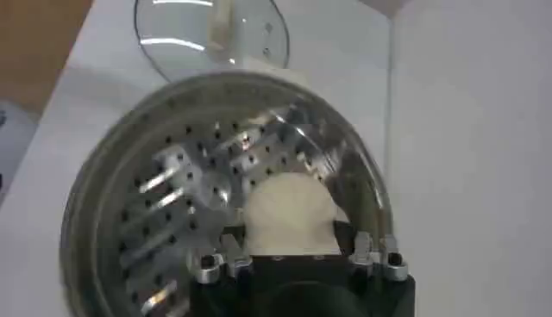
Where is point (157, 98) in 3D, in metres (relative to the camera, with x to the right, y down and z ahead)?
(-0.102, -0.054, 0.236)

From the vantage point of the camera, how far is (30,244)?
0.357 m

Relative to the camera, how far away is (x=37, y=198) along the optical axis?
1.219ft

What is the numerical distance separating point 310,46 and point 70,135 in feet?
1.531

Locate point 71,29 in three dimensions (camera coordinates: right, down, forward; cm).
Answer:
(-76.5, -49.1, 102.6)

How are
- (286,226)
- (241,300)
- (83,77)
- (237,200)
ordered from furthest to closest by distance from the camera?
(83,77) > (237,200) > (286,226) > (241,300)

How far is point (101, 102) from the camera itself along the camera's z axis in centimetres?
42.9

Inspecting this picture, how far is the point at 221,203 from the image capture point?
1.015 ft

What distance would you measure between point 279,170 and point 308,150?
0.044 metres

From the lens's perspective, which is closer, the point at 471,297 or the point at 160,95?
the point at 160,95

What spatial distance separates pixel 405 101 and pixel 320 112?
0.383 m

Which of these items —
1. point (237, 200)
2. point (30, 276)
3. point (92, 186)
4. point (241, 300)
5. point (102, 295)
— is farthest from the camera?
point (30, 276)

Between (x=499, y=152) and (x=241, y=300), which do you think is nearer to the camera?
(x=241, y=300)

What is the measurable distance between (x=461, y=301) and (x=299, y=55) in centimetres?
50.6

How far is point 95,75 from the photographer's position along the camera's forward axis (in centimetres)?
43.6

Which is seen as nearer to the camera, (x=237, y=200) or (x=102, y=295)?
(x=102, y=295)

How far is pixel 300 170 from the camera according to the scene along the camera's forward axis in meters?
0.350

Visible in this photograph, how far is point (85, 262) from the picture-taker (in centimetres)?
22.4

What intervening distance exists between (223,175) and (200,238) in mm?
72

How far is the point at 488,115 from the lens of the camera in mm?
425

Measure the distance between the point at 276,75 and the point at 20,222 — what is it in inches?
14.87

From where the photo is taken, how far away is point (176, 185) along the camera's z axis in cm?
29.8

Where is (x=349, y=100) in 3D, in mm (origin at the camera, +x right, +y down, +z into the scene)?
(153, -132, 598)
